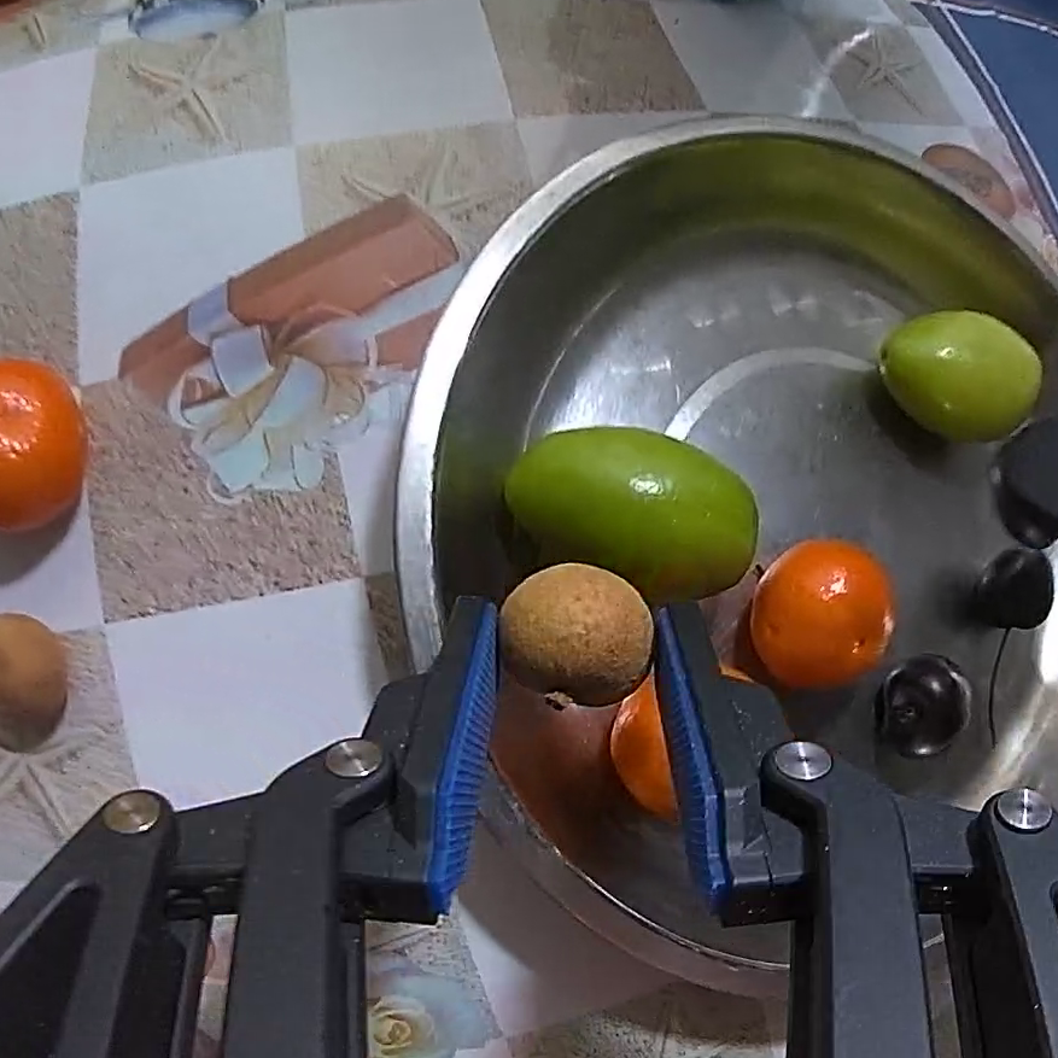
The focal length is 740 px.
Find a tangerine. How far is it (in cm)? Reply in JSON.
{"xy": [9, 442], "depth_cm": 12.7}
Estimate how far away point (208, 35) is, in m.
0.20
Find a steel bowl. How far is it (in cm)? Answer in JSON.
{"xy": [712, 279], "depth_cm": 21.1}
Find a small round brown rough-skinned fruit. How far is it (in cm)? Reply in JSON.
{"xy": [578, 632], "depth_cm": 11.4}
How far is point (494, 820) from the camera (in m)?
0.13
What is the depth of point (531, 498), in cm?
16.0
